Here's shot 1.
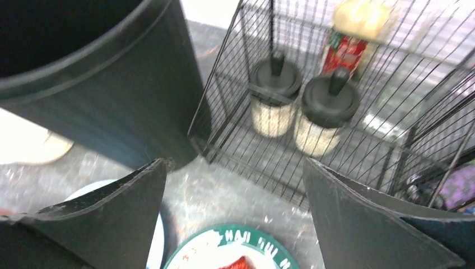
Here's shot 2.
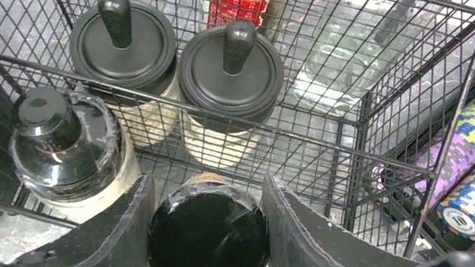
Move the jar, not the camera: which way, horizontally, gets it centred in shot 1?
left

